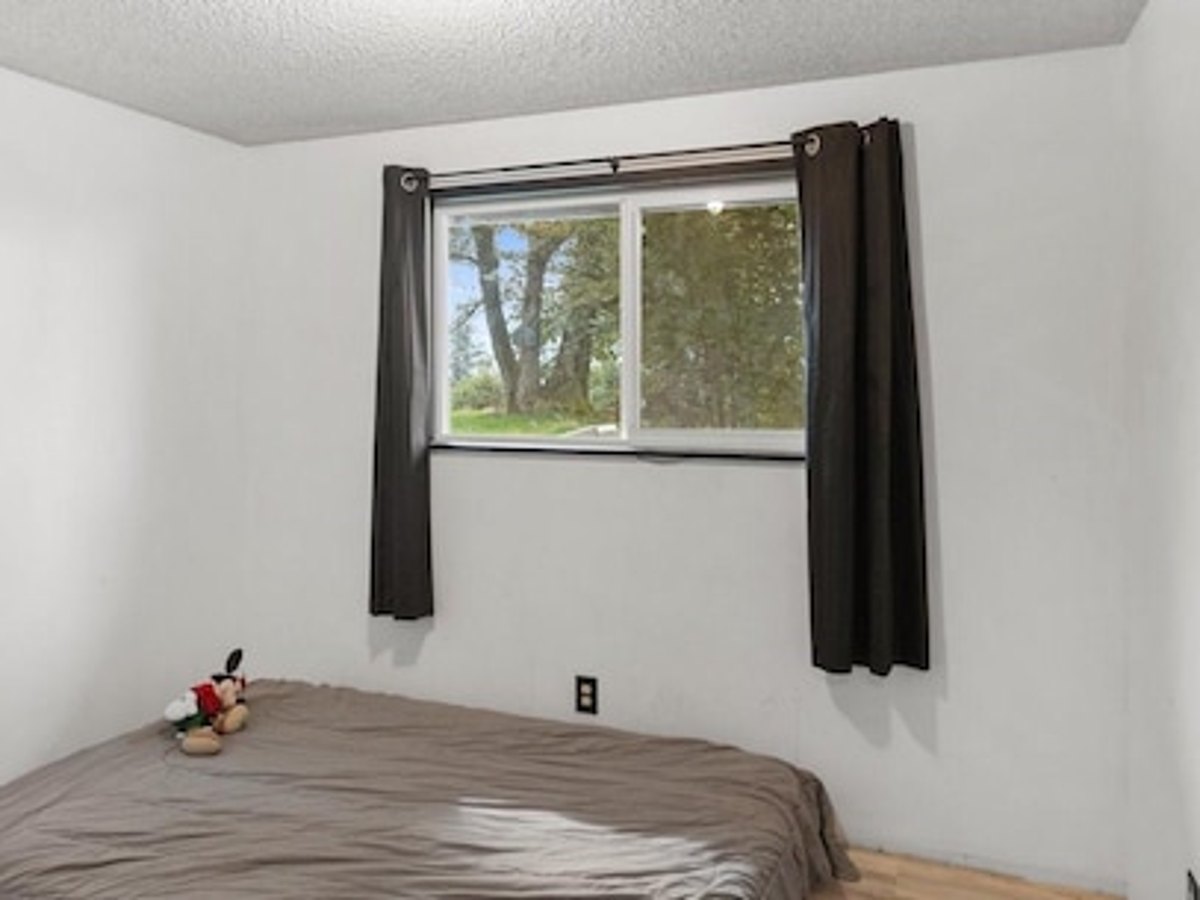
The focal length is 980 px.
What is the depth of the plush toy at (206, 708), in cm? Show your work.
Endpoints: (164, 721), (244, 652)
Actual span ≈ 32.6 cm
Apparent span = √((244 − 164)² + (721 − 652)²) = 106 px
Depth = focal length × actual span ÷ apparent span = 980 × 32.6 ÷ 106 = 301.4 cm
